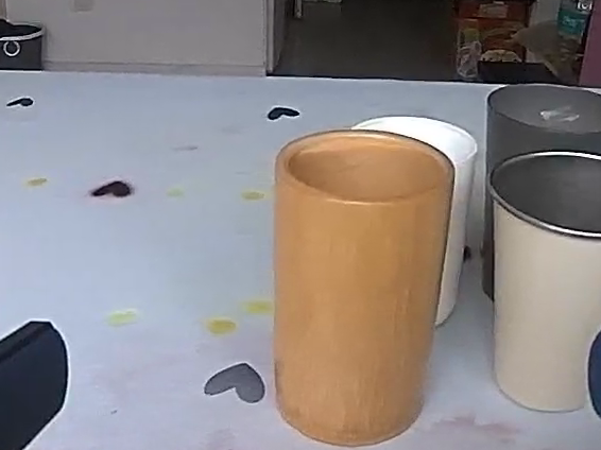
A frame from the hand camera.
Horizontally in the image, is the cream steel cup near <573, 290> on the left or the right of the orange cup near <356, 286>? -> Right
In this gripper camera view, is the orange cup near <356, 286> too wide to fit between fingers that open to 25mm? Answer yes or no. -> Yes
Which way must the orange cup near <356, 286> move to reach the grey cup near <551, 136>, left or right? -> Right
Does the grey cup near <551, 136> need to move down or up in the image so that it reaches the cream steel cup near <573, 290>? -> Down
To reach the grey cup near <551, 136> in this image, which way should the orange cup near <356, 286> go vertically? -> Up
